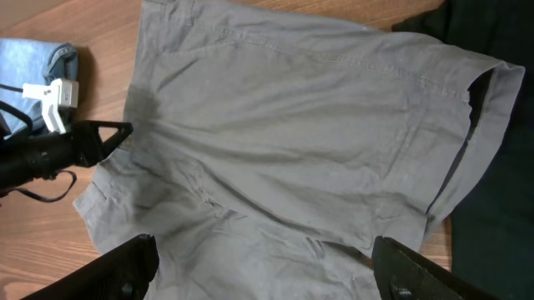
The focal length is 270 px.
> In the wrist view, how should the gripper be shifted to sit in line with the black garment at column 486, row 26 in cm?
23.6 centimetres to the right; 7.2 centimetres up
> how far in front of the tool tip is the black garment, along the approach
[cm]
24.5 centimetres
